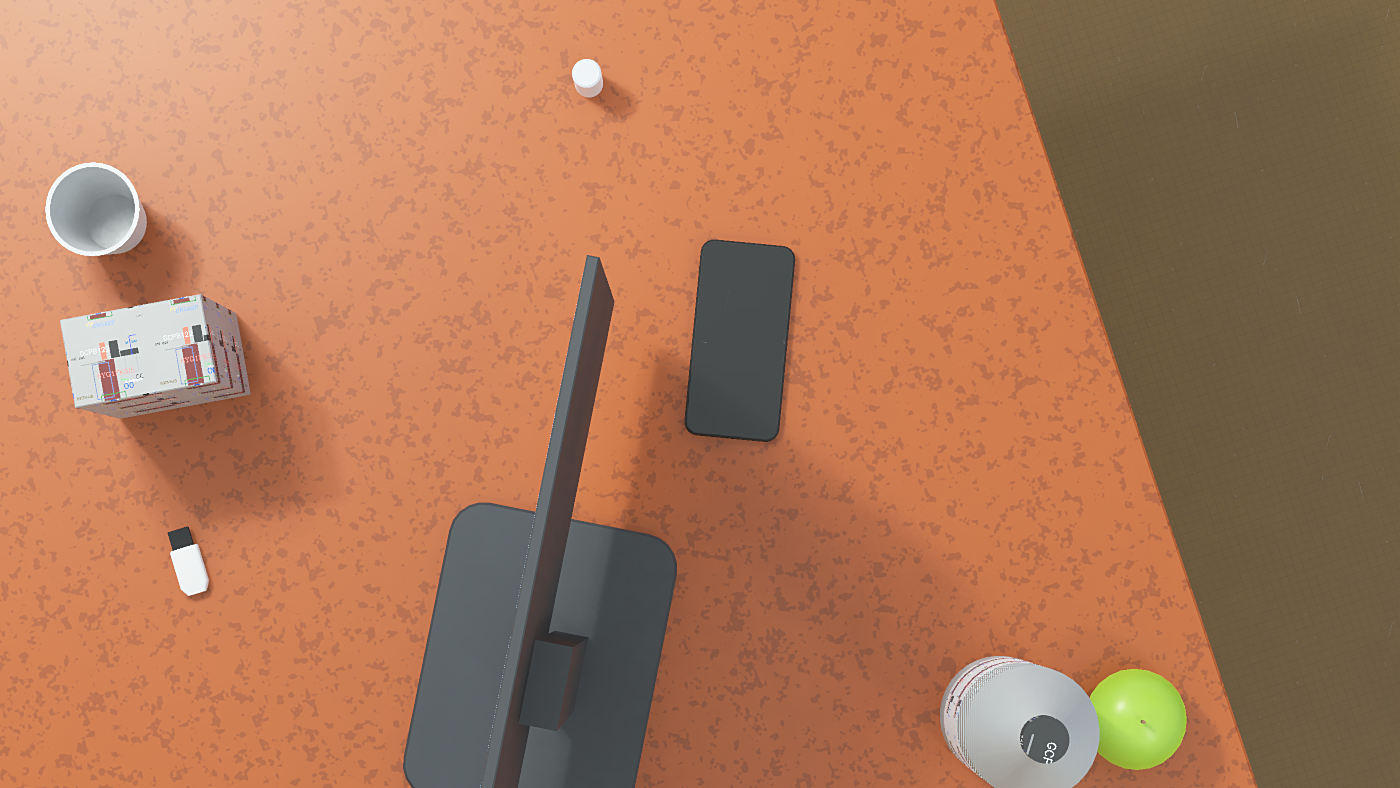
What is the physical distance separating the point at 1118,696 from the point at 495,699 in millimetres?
451

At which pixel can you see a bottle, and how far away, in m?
[1019, 724], 2.030 m

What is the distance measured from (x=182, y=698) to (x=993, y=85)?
2.458 ft

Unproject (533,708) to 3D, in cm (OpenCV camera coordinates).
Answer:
(-10.7, 20.3, 203.5)

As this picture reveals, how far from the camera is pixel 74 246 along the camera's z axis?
2.252 meters

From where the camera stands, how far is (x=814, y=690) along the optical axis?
7.594 ft

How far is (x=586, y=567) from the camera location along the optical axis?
2309 mm

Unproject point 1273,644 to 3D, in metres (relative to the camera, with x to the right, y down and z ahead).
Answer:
(0.582, 0.254, 3.201)

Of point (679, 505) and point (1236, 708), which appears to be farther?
point (1236, 708)

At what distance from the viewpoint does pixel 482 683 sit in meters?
2.305

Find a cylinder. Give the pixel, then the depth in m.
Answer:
[587, 78], 2.287 m

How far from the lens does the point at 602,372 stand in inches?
91.62

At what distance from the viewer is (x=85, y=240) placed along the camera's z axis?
2305 millimetres

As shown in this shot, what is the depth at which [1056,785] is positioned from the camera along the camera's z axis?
206.4 cm

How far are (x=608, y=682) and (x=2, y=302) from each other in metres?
0.528

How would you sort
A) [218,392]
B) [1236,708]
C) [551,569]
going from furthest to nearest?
[1236,708] → [218,392] → [551,569]

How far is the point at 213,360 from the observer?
216.6 centimetres

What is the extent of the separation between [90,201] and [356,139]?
200 millimetres

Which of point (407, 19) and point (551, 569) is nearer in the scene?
point (551, 569)
